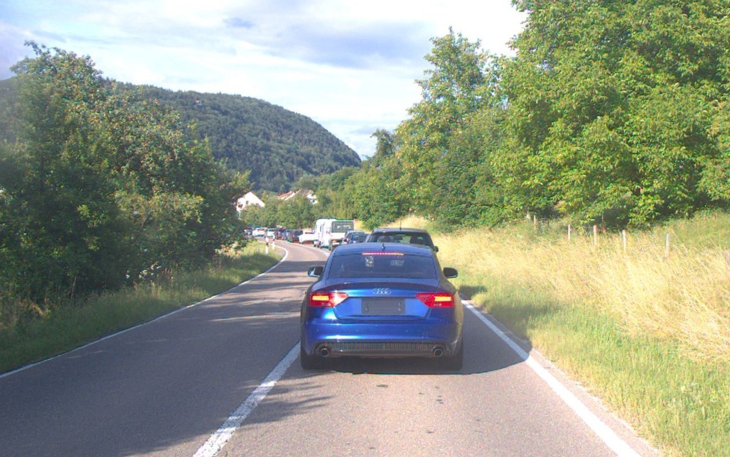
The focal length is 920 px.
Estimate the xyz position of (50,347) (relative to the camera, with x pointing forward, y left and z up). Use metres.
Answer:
(11.90, 3.93, -1.42)

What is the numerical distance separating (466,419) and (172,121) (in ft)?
85.4

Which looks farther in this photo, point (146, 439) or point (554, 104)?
point (554, 104)

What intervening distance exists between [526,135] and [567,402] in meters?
25.0

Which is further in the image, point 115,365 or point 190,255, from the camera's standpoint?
point 190,255

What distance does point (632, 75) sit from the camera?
100 feet

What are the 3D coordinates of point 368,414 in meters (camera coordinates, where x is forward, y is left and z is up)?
(7.83, -0.04, -1.51)

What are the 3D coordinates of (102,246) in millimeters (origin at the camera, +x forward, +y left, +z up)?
(20716, 5740, -373)

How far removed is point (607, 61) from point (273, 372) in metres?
24.4

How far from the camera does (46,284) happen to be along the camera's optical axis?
19727 millimetres

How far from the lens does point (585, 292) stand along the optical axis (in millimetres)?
18002

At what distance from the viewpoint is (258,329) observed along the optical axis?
14.8 meters

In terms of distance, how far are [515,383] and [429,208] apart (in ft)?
186

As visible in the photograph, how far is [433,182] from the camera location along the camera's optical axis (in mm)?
63786

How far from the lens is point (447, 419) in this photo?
24.7 ft

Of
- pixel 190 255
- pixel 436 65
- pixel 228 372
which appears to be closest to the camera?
pixel 228 372

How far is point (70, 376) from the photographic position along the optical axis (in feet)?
32.7

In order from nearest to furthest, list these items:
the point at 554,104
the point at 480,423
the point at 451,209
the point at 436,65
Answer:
the point at 480,423 < the point at 554,104 < the point at 451,209 < the point at 436,65

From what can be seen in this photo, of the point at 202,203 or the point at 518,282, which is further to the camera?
the point at 202,203

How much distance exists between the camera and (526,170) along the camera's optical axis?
3448 centimetres

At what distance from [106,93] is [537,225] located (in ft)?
59.2

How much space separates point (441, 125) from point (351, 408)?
183 ft

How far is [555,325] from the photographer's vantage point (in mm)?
14304
